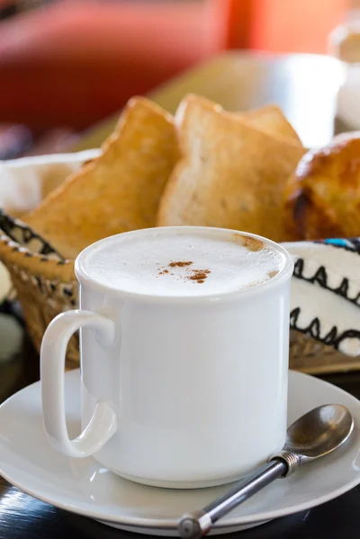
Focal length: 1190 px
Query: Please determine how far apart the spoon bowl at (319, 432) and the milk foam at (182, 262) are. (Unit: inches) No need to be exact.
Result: Somewhere around 4 inches.
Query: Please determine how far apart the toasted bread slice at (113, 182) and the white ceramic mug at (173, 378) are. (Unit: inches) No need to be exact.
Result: Somewhere around 11 inches.
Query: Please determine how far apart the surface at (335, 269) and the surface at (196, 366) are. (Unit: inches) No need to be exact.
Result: Somewhere around 5 inches.
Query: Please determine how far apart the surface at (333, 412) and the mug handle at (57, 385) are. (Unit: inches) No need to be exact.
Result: Somewhere around 5 inches.
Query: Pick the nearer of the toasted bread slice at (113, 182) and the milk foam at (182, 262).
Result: The milk foam is the nearer one.
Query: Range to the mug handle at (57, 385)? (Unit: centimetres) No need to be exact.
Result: Roughly 43 centimetres from the viewpoint.
